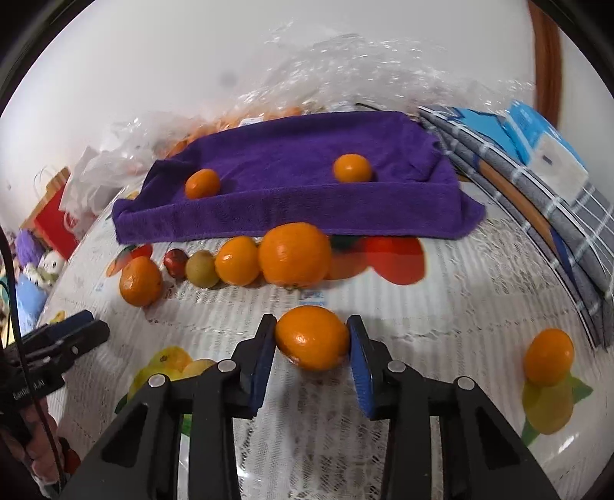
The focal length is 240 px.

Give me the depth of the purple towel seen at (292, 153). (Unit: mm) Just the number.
276
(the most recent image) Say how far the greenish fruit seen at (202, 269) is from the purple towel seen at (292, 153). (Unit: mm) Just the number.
196
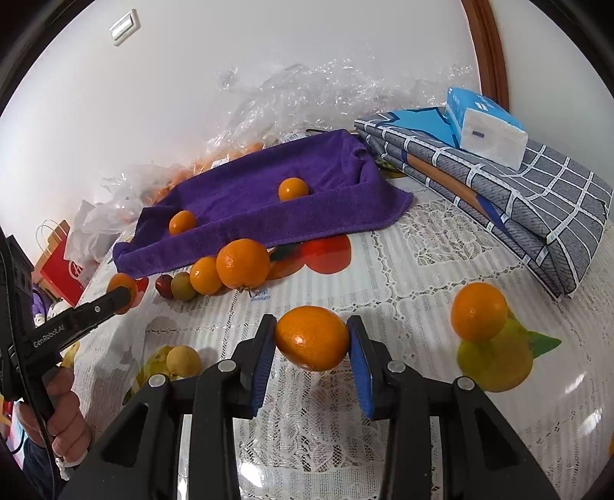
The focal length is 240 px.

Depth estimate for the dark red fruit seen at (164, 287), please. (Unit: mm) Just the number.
204
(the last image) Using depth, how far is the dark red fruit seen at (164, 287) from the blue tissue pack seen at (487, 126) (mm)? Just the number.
384
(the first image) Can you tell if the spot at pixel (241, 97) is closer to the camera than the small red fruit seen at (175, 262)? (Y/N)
N
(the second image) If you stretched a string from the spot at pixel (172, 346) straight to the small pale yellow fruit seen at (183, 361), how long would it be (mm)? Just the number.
43
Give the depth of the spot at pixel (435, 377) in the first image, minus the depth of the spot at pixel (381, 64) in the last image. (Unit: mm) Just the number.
-245
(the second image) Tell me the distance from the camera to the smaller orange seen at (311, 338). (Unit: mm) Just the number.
100
